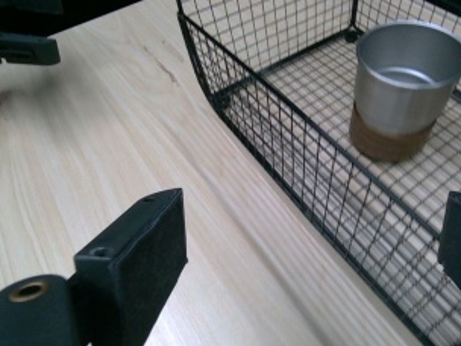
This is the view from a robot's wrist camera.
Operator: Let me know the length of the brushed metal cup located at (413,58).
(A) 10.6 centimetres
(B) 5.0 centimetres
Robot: (A)
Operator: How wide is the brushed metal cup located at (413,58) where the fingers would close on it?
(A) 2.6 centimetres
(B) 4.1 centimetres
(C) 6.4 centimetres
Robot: (C)
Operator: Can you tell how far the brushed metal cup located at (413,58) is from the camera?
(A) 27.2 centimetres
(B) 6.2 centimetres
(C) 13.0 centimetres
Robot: (A)
